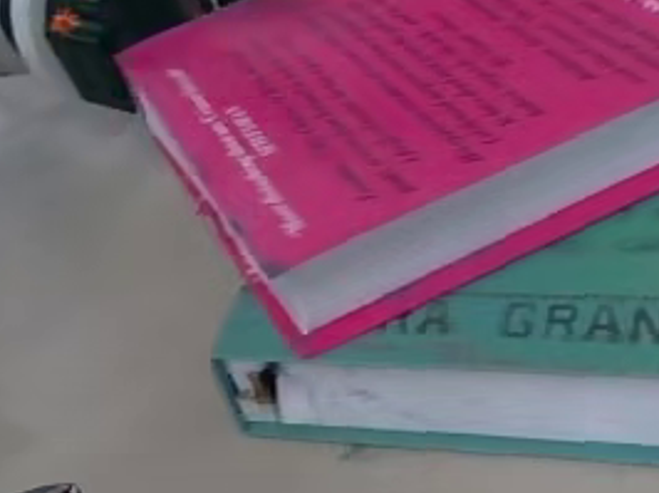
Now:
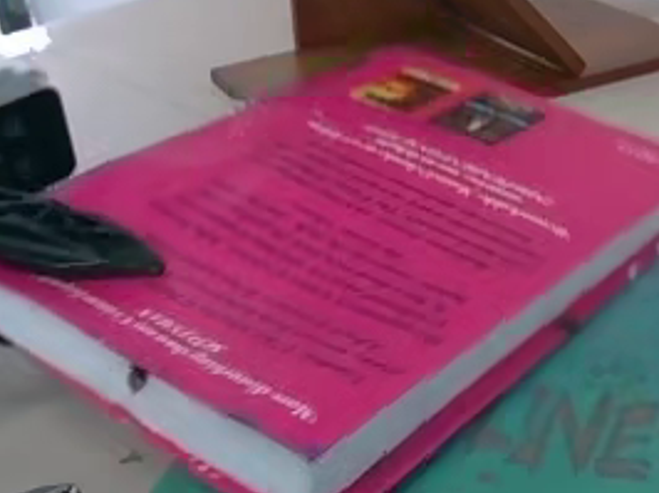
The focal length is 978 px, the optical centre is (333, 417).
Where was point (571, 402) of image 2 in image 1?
out of view
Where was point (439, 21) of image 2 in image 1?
out of view
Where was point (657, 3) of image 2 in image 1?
out of view
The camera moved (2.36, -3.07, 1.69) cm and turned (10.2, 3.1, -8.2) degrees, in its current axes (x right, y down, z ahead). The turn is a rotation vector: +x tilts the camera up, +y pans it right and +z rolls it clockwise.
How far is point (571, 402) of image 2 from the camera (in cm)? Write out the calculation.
Match in image 1: out of view, so can't triangulate
Depth by eye ≈ 30.1 cm
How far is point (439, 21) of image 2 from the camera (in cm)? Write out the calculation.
Match in image 1: out of view, so can't triangulate
Depth by eye ≈ 68.6 cm
